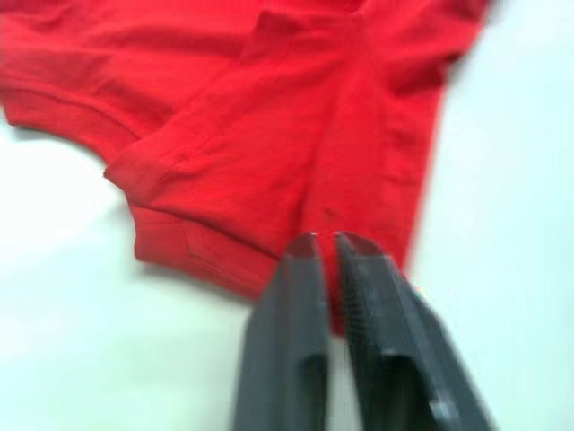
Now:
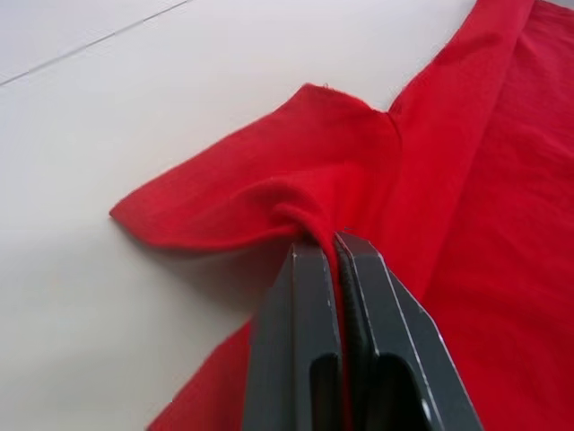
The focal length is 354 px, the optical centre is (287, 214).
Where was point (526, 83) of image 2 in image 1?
out of view
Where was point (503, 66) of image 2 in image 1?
out of view
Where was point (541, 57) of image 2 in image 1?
out of view
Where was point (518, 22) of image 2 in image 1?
out of view
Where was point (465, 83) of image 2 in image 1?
out of view
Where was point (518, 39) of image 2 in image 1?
out of view
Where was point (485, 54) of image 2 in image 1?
out of view
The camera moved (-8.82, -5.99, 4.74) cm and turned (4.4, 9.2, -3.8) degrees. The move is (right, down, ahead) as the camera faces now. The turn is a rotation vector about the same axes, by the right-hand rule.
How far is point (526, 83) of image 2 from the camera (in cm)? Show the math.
Same point in image 1: out of view, so can't triangulate
Depth by eye ~ 20.9 cm
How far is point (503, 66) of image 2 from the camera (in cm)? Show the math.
Same point in image 1: out of view, so can't triangulate
Depth by eye ~ 21.4 cm
